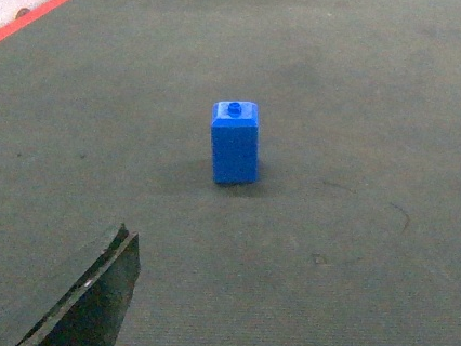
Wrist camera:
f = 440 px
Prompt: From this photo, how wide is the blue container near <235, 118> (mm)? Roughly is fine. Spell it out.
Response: Forty-three millimetres.

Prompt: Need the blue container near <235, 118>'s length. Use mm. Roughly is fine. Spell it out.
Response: Eighty-two millimetres.

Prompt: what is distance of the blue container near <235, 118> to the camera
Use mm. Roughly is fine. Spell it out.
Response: Four hundred eighteen millimetres.

